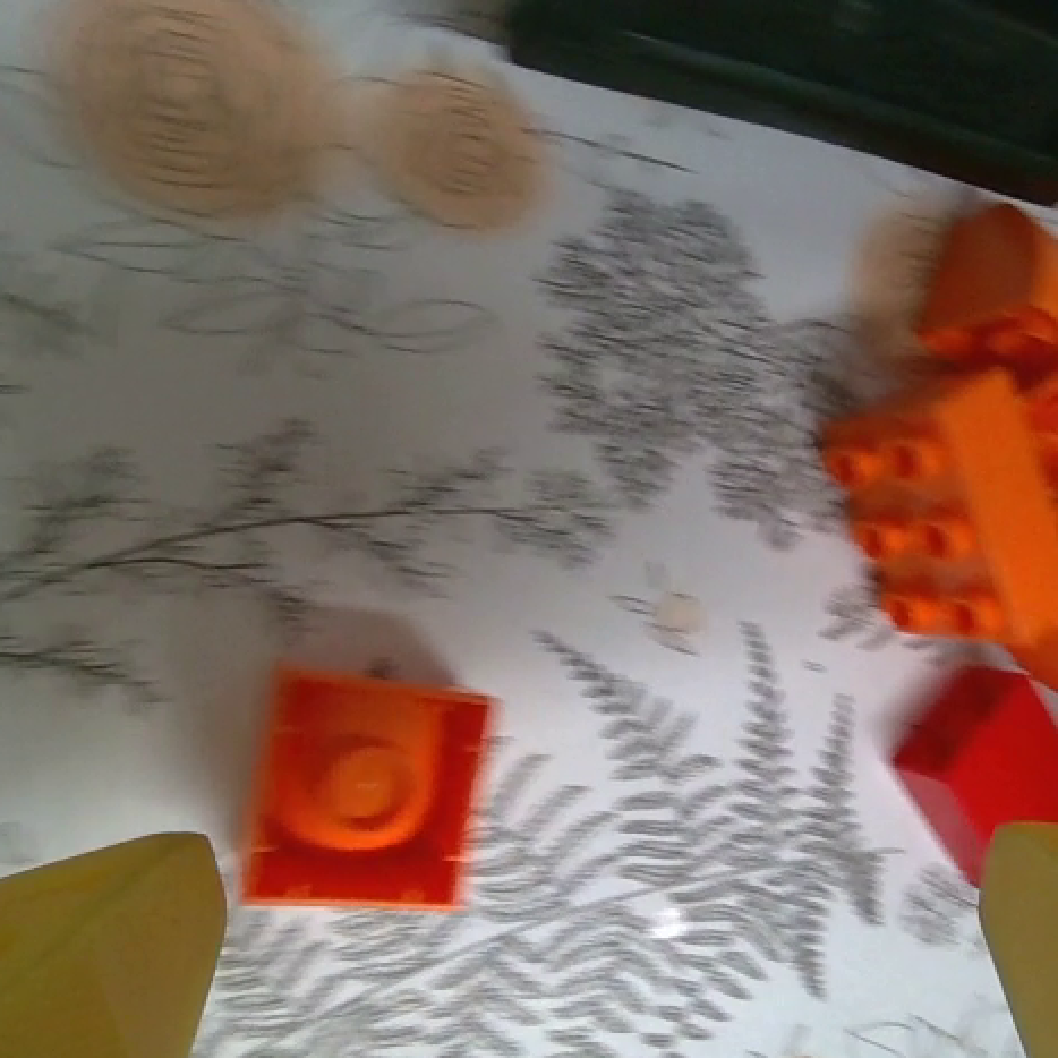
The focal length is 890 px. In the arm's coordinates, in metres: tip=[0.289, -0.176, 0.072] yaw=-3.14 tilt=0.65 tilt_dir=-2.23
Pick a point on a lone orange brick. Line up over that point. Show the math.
Lone orange brick: pixel (363, 789)
Going straight down, the gripper lands at: (485, 789)
Offset right in the image ≈ -0.018 m
Offset up in the image ≈ 0.002 m
Image right, in the arm's axes = (cos(yaw), sin(yaw)) = (cos(-3.14), sin(-3.14)) = (-1.000, -0.002)
Image up, in the arm's axes = (-sin(yaw), cos(yaw)) = (0.002, -1.000)
Move = offset right * image right + offset up * image up = -0.018 * (-1.000, -0.002) + 0.002 * (0.002, -1.000) = (0.018, -0.002) m
New position = tip + move = (0.289, -0.176) + (0.018, -0.002) = (0.307, -0.178) m
Length of the move = sqrt(0.018^2 + (-0.002)^2) = 0.018 m
Lined up before the move (within 0.02 m)? 0.018 < 0.02, so yes
